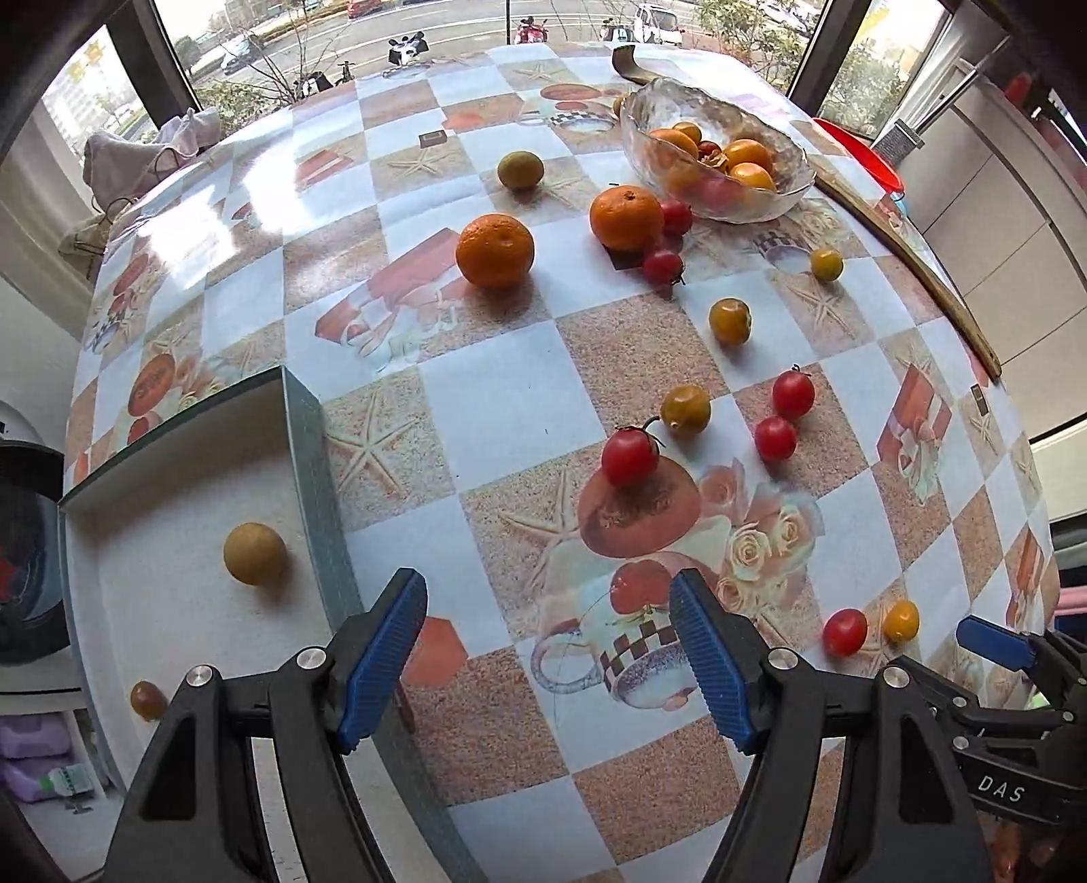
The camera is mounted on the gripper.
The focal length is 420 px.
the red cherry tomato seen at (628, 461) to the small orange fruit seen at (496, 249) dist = 108 millimeters
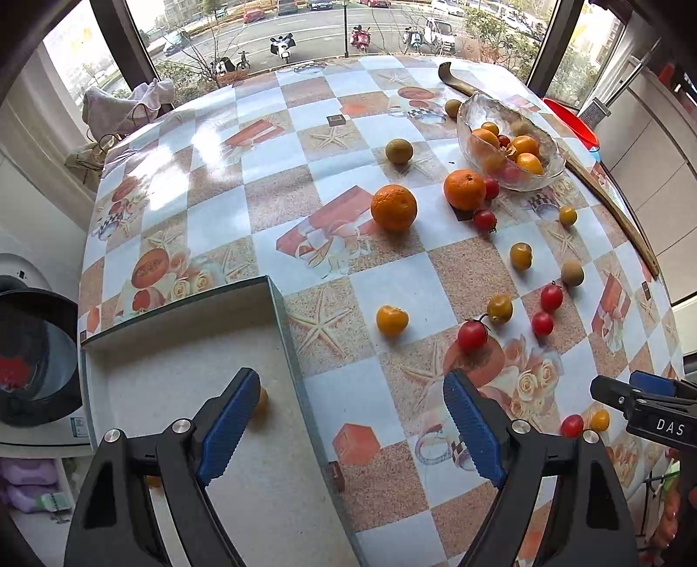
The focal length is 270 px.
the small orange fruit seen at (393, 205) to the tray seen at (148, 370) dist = 242 millimeters
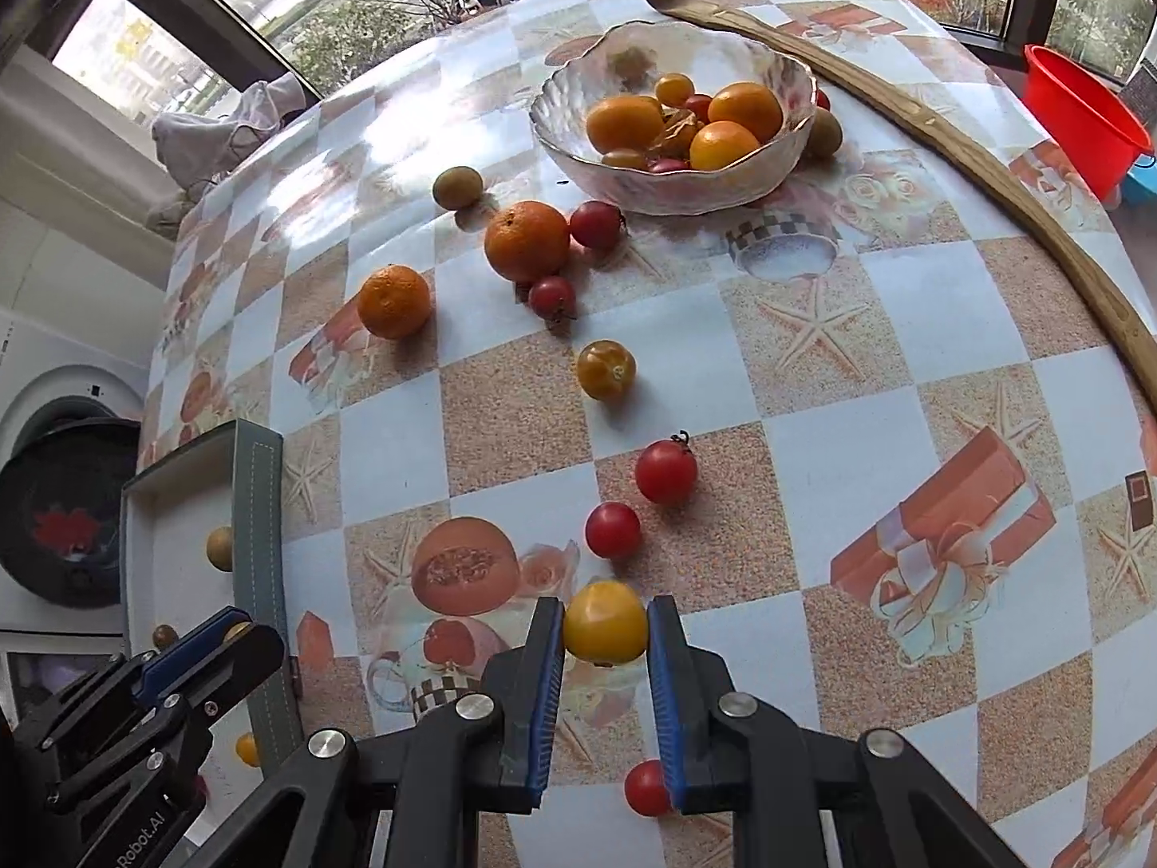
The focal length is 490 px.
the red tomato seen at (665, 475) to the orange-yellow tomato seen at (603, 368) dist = 45 millimeters
